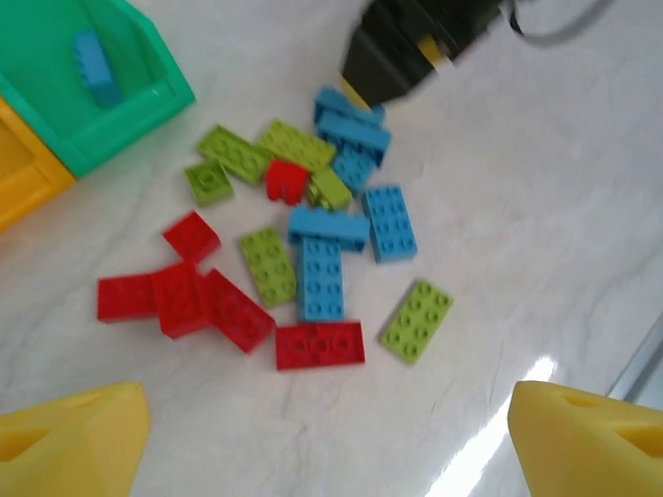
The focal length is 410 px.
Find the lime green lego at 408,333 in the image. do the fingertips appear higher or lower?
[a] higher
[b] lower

b

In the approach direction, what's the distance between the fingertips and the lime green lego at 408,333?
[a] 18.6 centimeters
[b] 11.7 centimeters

a

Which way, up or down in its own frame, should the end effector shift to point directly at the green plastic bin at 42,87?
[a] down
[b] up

b

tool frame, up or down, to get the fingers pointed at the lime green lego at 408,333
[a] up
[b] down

b

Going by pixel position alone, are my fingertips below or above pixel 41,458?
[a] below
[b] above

b

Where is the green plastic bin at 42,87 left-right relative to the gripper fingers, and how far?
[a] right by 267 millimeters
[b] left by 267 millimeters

b

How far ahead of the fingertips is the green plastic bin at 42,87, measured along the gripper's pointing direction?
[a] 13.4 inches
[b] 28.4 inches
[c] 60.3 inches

a

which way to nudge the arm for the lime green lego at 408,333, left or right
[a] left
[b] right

b

